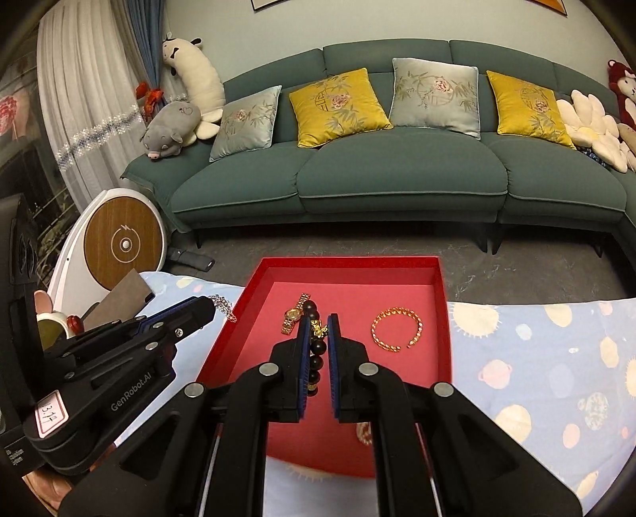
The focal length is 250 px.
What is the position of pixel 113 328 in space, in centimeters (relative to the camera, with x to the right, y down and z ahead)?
(-13.7, 4.7, 11.6)

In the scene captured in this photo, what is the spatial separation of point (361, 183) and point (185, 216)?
0.822 meters

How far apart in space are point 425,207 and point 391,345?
0.555 metres

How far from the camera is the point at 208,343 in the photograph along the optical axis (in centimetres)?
29.7

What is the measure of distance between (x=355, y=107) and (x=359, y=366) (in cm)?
106.8

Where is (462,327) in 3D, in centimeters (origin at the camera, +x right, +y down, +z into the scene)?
(16.4, 7.9, 23.5)

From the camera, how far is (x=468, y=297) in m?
0.682

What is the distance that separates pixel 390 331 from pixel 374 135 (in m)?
0.822

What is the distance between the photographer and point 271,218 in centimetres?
91.9

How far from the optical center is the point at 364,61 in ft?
3.076

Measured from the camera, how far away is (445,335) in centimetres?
19.9

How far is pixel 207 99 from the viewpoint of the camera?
125.1cm

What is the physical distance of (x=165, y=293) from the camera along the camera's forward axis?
403 mm

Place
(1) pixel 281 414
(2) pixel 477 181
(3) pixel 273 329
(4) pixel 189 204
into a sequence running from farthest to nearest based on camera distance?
(4) pixel 189 204 > (2) pixel 477 181 > (3) pixel 273 329 > (1) pixel 281 414

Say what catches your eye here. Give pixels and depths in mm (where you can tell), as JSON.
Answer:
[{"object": "tray", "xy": [350, 265], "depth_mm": 305}, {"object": "gold watch", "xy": [294, 314]}, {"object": "gold bangle", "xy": [396, 329]}, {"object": "silver necklace", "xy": [223, 304]}, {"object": "dark bead bracelet", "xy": [316, 346]}]

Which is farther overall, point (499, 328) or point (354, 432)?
point (499, 328)

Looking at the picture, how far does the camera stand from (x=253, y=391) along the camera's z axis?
65 millimetres

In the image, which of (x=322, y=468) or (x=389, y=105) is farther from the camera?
(x=389, y=105)
